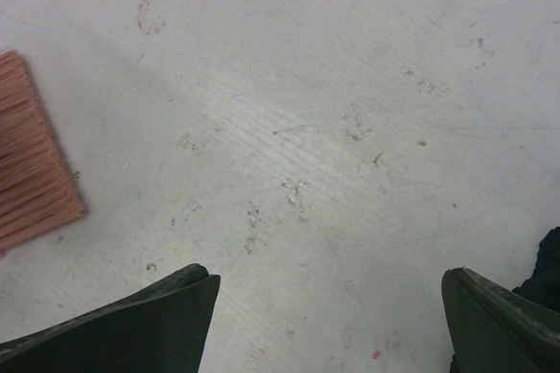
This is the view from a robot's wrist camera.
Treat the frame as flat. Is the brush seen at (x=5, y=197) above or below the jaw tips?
Above.
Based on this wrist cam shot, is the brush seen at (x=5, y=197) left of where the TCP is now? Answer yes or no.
Yes.
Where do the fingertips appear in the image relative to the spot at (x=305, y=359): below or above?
Above.
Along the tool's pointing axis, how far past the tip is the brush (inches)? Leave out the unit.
4.1
